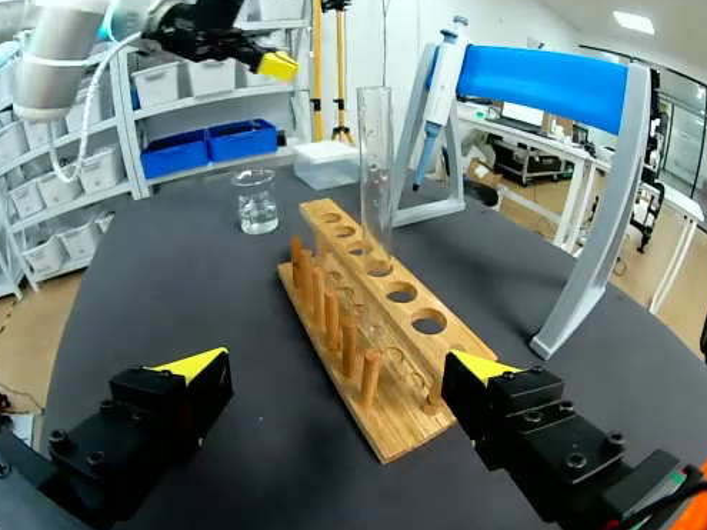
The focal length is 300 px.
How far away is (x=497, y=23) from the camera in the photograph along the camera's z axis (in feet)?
7.855

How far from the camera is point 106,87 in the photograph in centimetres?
114.8

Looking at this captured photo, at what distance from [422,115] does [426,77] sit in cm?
5.3

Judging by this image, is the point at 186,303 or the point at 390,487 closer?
the point at 390,487

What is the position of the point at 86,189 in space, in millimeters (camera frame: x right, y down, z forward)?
(-1626, -436, 1254)

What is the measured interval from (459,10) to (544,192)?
2.162m

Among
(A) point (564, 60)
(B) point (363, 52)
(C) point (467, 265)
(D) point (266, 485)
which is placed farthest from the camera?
(B) point (363, 52)

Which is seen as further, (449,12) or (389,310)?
(449,12)

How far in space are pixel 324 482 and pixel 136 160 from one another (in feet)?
6.147

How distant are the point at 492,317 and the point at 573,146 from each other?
68.17 inches

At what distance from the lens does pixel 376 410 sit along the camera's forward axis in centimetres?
19.7

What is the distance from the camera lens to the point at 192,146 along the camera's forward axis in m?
1.445

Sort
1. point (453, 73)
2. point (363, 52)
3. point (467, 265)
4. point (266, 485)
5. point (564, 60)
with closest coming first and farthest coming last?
1. point (266, 485)
2. point (564, 60)
3. point (453, 73)
4. point (467, 265)
5. point (363, 52)

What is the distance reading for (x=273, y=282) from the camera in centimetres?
34.0

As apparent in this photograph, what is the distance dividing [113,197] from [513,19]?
4.666 metres

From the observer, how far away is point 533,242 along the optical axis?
1.349 feet

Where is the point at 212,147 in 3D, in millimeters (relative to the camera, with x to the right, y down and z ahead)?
(-810, -667, 1502)

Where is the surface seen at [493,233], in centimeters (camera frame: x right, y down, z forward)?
(21.8, -4.6, 43.3)

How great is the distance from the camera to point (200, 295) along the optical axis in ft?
1.039

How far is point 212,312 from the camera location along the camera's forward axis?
0.296 m

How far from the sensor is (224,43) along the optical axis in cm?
24.4

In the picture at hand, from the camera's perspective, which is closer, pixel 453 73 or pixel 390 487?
pixel 390 487

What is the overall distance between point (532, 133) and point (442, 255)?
1.695m
